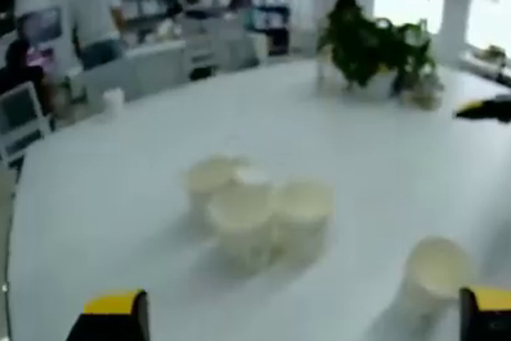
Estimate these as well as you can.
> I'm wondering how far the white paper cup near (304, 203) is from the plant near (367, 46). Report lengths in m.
Estimated: 0.601 meters.
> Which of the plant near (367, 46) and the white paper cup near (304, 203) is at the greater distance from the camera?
Farther: the plant
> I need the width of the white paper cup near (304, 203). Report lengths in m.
0.057 meters, roughly.
